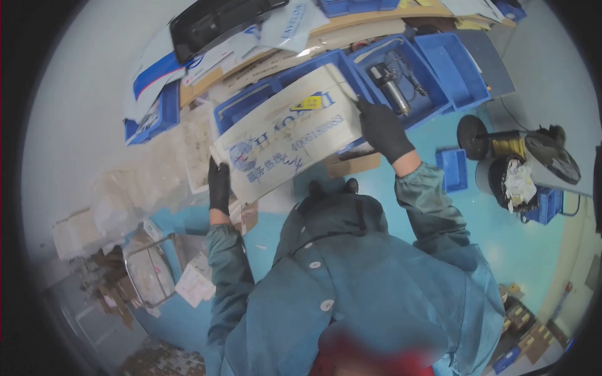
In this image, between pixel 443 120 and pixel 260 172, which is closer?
pixel 260 172

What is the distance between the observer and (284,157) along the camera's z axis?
44.5 centimetres

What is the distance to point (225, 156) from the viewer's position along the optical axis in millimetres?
454

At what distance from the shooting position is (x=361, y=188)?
1.360 metres

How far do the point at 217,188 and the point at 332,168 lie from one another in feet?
2.558

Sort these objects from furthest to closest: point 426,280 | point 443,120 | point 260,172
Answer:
point 443,120 → point 260,172 → point 426,280

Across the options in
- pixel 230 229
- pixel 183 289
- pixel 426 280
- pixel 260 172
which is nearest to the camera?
pixel 426 280

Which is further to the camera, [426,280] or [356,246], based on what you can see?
[356,246]

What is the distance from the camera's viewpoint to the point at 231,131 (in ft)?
1.440

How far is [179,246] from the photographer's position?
1.450 m

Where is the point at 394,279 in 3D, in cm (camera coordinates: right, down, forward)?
(10.5, 12.0, 22.4)

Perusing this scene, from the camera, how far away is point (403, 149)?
303 mm

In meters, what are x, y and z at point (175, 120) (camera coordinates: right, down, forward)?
(-0.424, -0.209, 0.438)

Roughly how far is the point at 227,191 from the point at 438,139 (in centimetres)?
142.1

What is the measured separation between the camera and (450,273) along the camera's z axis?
193 mm

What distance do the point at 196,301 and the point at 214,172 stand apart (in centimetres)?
94.7

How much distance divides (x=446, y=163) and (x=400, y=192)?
4.133ft

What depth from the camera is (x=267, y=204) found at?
1461mm

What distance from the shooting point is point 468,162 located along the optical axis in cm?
118.1

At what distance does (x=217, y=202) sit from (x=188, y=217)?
1531mm

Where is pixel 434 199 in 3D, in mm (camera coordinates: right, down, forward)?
(209, 17, 297)

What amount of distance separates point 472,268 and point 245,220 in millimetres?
1343
